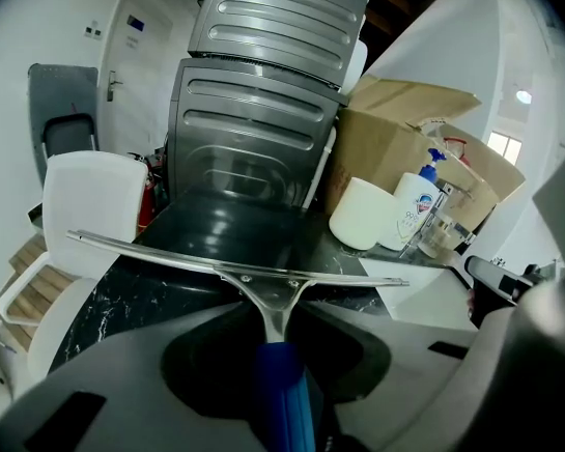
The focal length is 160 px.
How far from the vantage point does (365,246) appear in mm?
241

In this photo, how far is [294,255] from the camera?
0.636 feet

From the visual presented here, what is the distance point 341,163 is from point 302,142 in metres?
0.164

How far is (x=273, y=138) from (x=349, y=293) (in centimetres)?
47.8

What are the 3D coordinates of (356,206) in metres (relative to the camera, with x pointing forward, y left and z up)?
(0.222, -0.109, 0.028)

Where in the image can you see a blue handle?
(283, 408)

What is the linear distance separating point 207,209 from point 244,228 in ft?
0.211

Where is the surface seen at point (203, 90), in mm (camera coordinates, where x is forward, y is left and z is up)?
(349, 228, 407)

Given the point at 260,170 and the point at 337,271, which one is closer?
the point at 337,271

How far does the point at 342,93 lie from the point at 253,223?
54.9 centimetres

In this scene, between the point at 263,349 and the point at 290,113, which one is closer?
the point at 263,349

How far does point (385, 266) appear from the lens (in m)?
0.237

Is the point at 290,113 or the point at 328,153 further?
the point at 328,153

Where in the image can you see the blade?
(243, 267)

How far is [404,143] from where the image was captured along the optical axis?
28.5 centimetres

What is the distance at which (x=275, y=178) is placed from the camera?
1.786 feet

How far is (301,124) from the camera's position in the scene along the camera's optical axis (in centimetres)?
44.6

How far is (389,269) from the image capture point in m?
0.236

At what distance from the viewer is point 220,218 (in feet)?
0.681
